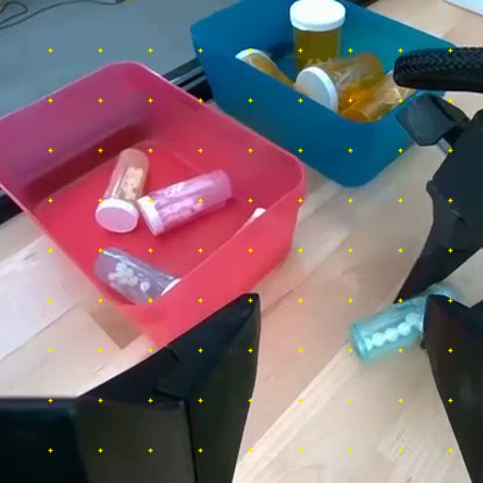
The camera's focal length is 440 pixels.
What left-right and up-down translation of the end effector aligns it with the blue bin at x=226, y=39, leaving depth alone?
That's 7.5cm to the left and 9.5cm up.
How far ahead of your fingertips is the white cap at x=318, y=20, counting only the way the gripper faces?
Approximately 30.0cm.
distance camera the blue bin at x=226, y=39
36.6cm or so.
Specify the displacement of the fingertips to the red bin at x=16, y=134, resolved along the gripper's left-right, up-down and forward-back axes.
To get to the red bin at x=16, y=134: 19.5cm to the left, 2.8cm up and 18.9cm forward.
